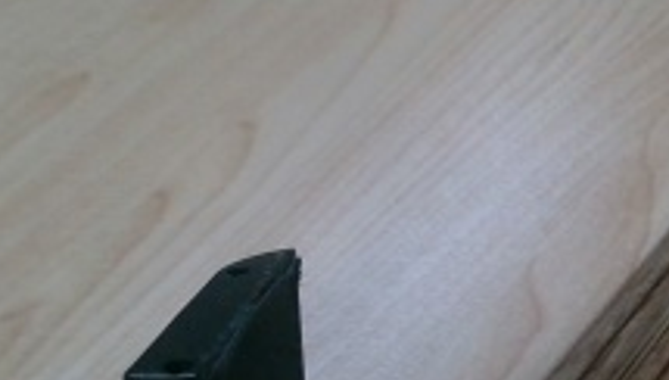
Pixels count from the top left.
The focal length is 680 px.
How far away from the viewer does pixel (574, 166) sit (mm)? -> 187 mm
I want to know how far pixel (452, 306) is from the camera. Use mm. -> 171 mm
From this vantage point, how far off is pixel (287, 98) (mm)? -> 219 mm
